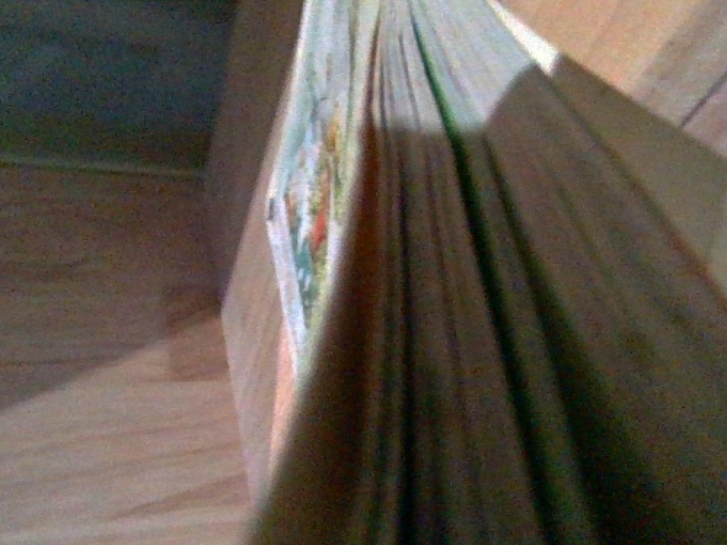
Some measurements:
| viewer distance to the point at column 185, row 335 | 36.2 centimeters |
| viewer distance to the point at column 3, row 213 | 38.5 centimeters |
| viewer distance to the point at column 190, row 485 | 29.8 centimeters |
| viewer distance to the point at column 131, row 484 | 28.8 centimeters |
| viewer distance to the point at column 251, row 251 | 32.2 centimeters |
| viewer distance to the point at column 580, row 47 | 10.6 centimeters |
